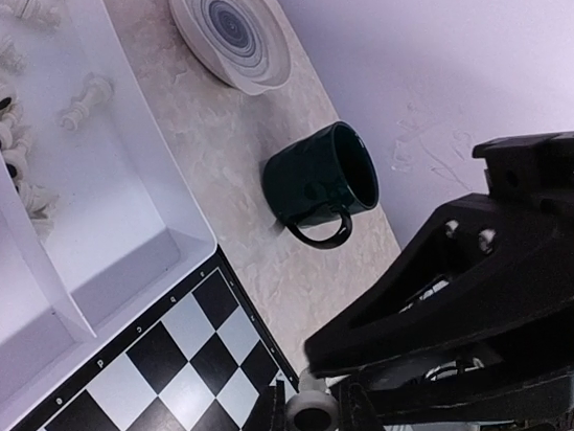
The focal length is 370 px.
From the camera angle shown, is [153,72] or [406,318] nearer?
[406,318]

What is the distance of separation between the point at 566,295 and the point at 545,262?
1.1 centimetres

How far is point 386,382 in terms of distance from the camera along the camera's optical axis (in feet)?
0.315

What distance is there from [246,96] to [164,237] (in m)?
0.202

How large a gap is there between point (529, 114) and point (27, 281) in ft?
2.232

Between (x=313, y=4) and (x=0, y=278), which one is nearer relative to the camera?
(x=0, y=278)

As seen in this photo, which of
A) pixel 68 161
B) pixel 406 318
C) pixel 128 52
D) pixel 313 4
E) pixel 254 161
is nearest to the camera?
pixel 406 318

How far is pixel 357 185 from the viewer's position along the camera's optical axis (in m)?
0.374

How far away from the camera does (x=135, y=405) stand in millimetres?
172

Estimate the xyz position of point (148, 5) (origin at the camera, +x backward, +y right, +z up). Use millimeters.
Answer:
(-290, -131, 194)

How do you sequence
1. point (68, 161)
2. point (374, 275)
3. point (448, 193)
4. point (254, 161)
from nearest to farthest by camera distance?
point (68, 161) → point (254, 161) → point (374, 275) → point (448, 193)

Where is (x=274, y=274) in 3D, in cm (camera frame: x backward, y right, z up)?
(-33.3, -1.2, -5.3)

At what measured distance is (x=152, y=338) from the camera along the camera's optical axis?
197 millimetres

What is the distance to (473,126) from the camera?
0.567 metres

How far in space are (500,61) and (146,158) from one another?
559 millimetres

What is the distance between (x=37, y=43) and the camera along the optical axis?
0.189 metres

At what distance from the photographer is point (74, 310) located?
0.153 m

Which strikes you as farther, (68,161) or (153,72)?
(153,72)

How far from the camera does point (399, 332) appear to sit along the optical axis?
0.280 ft

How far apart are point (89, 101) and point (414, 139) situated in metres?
0.547

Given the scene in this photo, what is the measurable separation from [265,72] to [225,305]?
278 mm

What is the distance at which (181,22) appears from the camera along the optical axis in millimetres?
301

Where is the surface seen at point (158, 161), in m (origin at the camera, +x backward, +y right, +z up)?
(-0.229, -0.084, 0.035)
